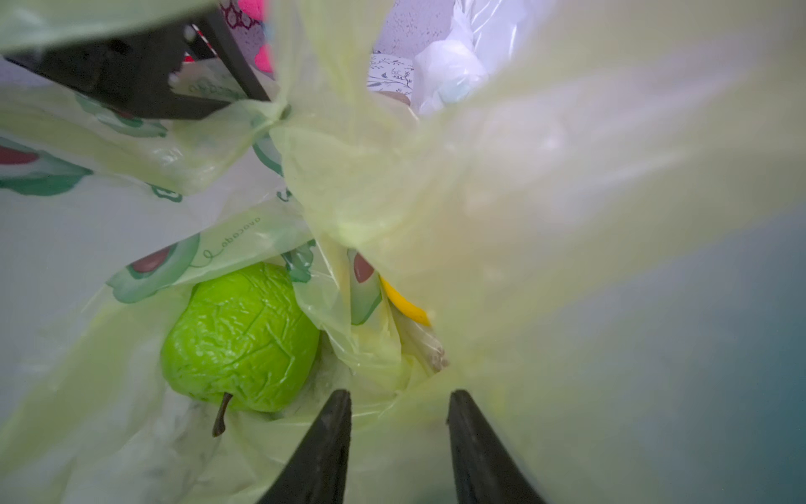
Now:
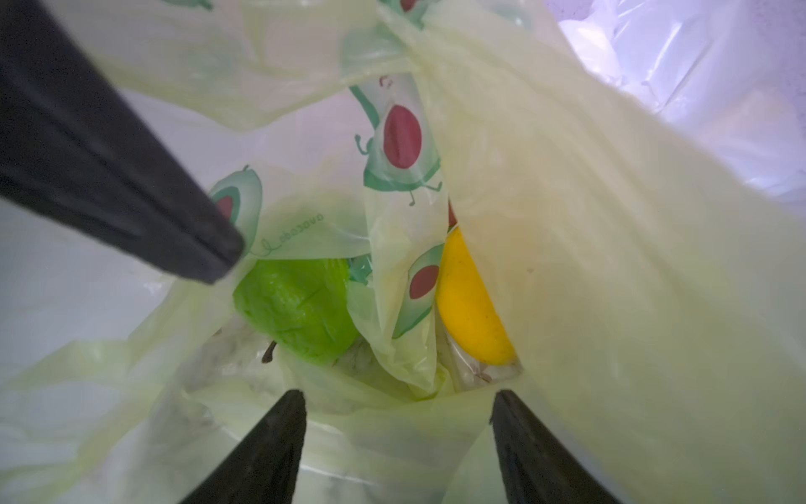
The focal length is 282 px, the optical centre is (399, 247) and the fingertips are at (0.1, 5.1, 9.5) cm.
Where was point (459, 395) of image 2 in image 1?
[431, 378]
